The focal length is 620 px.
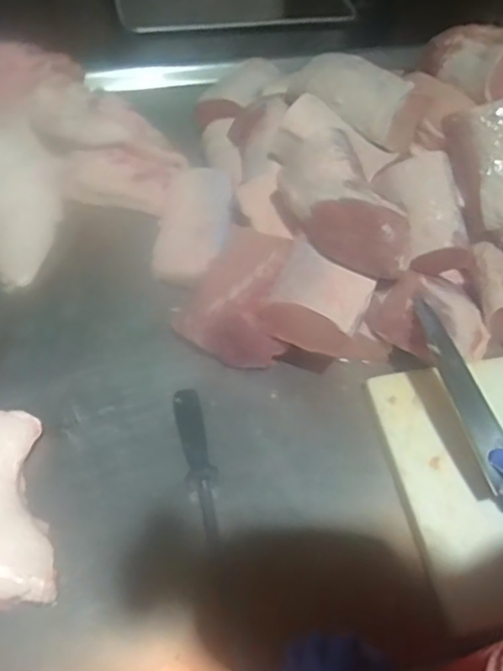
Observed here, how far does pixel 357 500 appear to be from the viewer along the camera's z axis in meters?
0.685

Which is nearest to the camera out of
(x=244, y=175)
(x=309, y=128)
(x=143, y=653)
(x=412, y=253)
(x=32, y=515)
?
(x=143, y=653)

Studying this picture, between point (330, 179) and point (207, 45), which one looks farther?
point (207, 45)

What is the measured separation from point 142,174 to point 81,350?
305 millimetres

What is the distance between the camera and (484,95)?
2.610ft

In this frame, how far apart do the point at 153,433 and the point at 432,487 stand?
1.068ft

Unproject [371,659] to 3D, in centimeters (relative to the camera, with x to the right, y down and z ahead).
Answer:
(10.8, 29.1, 54.8)

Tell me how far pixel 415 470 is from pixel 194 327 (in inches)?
12.45

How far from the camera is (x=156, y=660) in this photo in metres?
0.594

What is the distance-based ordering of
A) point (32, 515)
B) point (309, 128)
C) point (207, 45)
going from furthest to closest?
point (207, 45) → point (309, 128) → point (32, 515)

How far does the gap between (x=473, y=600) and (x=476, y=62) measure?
2.182 feet

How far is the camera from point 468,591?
619 mm

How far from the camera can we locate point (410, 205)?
28.73 inches

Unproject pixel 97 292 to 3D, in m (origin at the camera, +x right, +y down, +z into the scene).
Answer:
(-0.207, -0.058, 0.856)

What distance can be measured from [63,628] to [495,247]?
651mm

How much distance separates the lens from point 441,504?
0.674 meters

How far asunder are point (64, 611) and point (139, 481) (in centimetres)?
14.7

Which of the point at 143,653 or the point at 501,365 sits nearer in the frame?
the point at 143,653

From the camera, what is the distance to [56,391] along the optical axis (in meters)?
0.763

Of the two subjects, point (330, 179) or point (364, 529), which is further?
point (330, 179)

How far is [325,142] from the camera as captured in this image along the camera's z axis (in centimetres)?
74.9

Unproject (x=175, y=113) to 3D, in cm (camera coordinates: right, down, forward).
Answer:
(-12.5, -36.7, 103.9)

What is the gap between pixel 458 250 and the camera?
0.725 m
